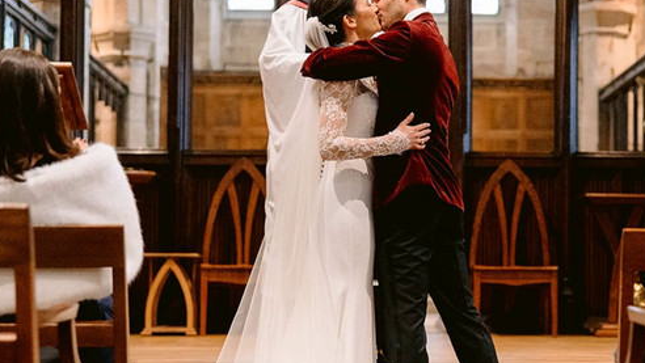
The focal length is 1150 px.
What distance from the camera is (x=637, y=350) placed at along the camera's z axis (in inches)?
108

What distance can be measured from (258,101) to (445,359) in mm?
6386

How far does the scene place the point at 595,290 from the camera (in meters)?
6.81

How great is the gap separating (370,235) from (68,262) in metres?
1.48

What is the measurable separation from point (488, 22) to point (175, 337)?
7514mm

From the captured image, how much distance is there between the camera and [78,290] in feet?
9.19

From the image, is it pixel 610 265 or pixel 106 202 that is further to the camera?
pixel 610 265

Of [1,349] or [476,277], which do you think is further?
[476,277]

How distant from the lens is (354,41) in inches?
163

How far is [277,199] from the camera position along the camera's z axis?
13.6 feet

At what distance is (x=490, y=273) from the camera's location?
6.40 metres

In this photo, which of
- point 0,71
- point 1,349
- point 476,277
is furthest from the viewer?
point 476,277

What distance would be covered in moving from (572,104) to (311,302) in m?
3.50

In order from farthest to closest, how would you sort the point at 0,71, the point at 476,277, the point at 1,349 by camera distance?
the point at 476,277
the point at 0,71
the point at 1,349

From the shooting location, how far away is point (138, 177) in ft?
22.1

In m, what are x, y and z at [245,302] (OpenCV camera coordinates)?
(-0.27, 0.43, 4.11)

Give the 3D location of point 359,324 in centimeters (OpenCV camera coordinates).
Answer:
(12, 48, 384)

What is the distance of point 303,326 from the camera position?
3.88 m

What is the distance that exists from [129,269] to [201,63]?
405 inches

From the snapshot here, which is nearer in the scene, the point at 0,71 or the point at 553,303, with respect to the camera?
the point at 0,71

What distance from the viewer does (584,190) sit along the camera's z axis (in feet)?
22.6

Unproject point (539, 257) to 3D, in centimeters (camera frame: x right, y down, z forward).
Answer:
(131, 46, 686)

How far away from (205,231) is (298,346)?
10.2 feet
